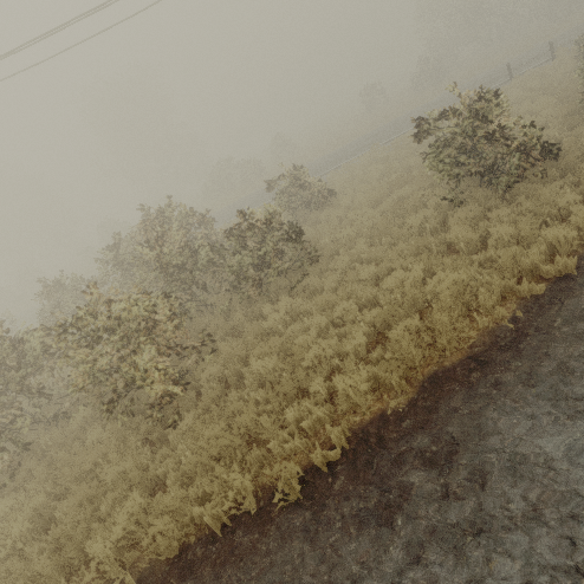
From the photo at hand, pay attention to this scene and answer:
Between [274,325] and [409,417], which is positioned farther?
[274,325]

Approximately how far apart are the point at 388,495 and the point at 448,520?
2.41 ft

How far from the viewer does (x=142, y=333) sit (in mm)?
7745

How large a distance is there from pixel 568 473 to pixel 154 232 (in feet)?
34.0

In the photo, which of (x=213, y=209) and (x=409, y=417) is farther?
(x=213, y=209)

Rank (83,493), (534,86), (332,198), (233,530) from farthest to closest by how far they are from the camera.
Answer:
(534,86), (332,198), (83,493), (233,530)

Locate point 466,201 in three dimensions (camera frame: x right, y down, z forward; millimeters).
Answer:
(4858, -2552, 10444)

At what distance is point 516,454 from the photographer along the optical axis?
179 inches

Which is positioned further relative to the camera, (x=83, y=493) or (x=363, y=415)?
(x=83, y=493)

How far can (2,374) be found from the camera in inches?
357

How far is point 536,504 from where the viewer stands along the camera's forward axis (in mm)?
4080

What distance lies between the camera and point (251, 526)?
533 cm

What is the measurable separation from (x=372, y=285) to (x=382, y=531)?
4.97m

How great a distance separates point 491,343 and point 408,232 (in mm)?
4371

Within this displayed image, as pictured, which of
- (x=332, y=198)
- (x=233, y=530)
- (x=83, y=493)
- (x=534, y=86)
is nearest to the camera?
(x=233, y=530)

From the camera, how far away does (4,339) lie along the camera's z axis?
375 inches

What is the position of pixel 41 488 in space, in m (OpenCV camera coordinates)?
(-4.97, 3.88, 7.75)

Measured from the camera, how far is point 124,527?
599 cm

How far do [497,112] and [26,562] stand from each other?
12657 mm

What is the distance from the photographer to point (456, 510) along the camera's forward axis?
436 cm
